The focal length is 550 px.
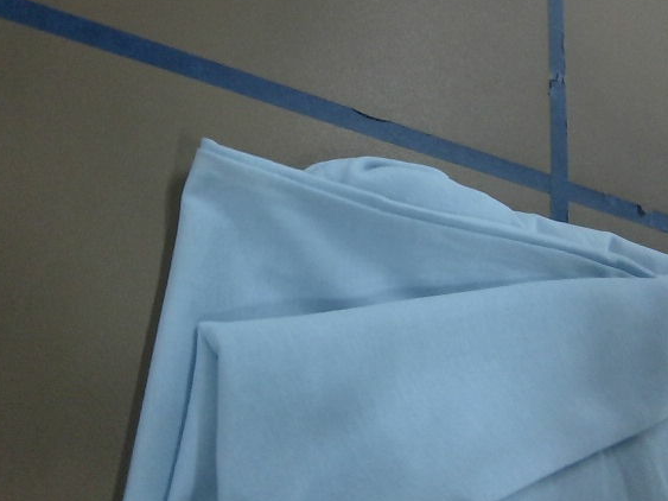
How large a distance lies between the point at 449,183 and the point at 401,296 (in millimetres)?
49

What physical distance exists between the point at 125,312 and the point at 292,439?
65 millimetres

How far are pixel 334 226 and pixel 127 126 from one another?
78 mm

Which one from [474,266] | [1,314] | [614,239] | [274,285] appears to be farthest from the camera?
[614,239]

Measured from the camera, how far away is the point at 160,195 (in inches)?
7.27

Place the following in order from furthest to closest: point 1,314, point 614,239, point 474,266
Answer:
point 614,239 > point 474,266 > point 1,314

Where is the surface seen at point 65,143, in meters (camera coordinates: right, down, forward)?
(-0.087, -0.035, 0.178)

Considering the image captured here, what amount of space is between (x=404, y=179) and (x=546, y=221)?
0.070 m

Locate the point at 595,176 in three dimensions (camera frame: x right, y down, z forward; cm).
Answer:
(12.4, -3.5, 26.4)

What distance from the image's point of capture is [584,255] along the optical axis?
23.5 cm

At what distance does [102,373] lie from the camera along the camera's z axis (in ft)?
0.538

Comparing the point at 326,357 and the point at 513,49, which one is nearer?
the point at 326,357

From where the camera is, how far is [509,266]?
0.722ft

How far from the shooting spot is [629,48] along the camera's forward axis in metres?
0.301

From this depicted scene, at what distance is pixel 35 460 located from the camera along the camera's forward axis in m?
0.152

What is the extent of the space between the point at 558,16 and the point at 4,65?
10.06 inches

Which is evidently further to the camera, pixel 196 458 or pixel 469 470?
pixel 469 470

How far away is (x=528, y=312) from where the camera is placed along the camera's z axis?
0.211 meters

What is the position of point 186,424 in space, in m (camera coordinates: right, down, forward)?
(-0.044, 0.052, 0.166)

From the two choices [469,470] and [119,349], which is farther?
[469,470]

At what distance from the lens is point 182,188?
7.41 inches

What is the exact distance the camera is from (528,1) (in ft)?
0.921

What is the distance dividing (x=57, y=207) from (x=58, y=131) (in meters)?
0.026
